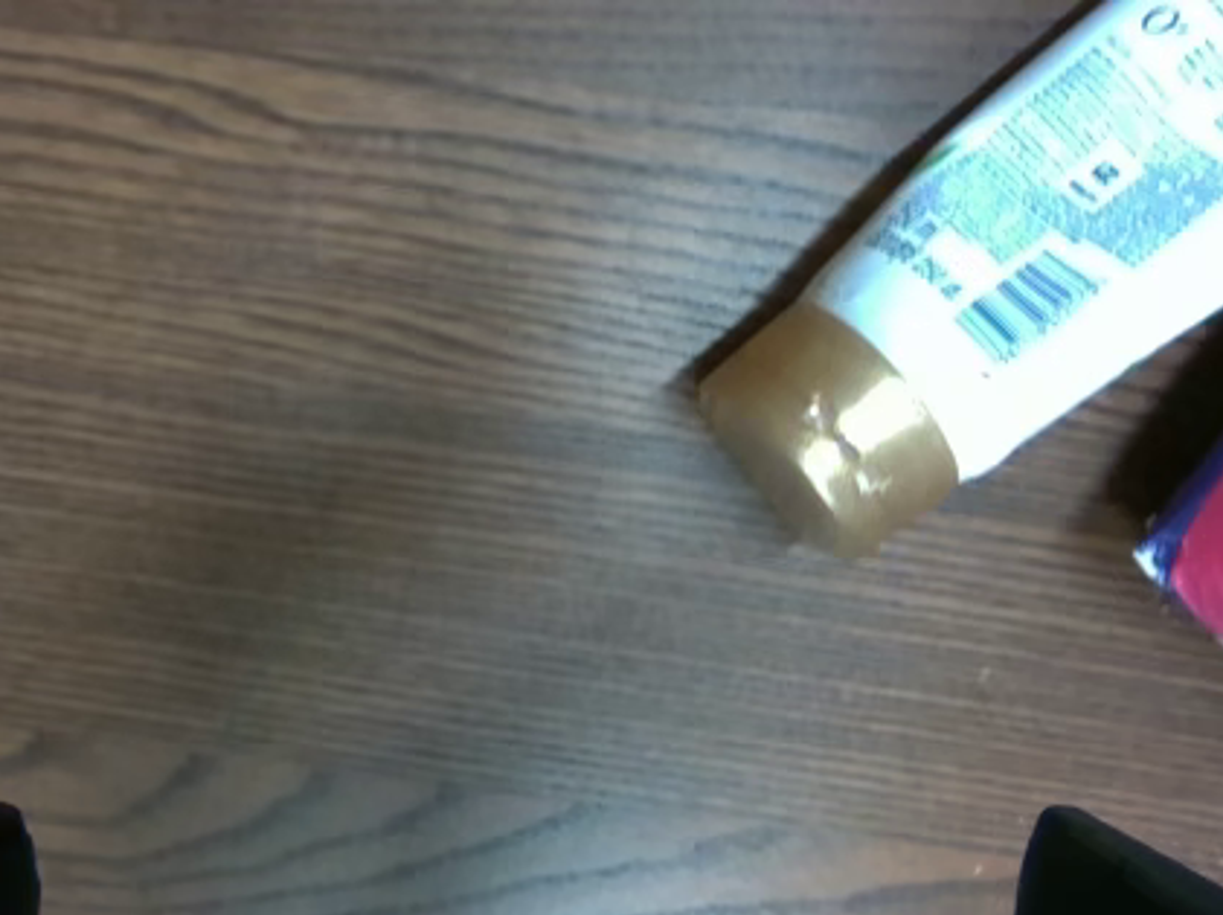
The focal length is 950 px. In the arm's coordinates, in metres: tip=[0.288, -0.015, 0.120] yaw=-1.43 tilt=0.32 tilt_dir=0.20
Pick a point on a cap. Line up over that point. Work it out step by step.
Cap: pixel (820, 422)
Where the gripper would land: (518, 596)
Gap right in the image ~ 0.055 m
Gap up in the image ~ 0.043 m
Image right, in the arm's axes = (cos(yaw), sin(yaw)) = (cos(-1.43), sin(-1.43)) = (0.140, -0.990)
Image up, in the arm's axes = (-sin(yaw), cos(yaw)) = (0.990, 0.140)
Move = gap right * image right + gap up * image up = 0.055 * (0.140, -0.990) + 0.043 * (0.990, 0.140) = (0.050, -0.048) m
Target = tip + move = (0.288, -0.015) + (0.050, -0.048) = (0.338, -0.063) m
Length of the move = sqrt(0.050**2 + (-0.048)**2) = 0.069 m
Already lined up (within 0.02 m)? 0.069 >= 0.02, so no
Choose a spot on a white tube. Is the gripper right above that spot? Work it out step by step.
White tube: pixel (1209, 126)
Where the gripper would land: (518, 596)
Gap right in the image ~ 0.126 m
Gap up in the image ~ 0.097 m
Image right, in the arm's axes = (cos(yaw), sin(yaw)) = (cos(-1.43), sin(-1.43)) = (0.140, -0.990)
Image up, in the arm's axes = (-sin(yaw), cos(yaw)) = (0.990, 0.140)
Move = gap right * image right + gap up * image up = 0.126 * (0.140, -0.990) + 0.097 * (0.990, 0.140) = (0.114, -0.111) m
Target = tip + move = (0.288, -0.015) + (0.114, -0.111) = (0.402, -0.126) m
Length of the move = sqrt(0.114**2 + (-0.111)**2) = 0.159 m
Lined up (within 0.02 m)? 0.159 >= 0.02, so no
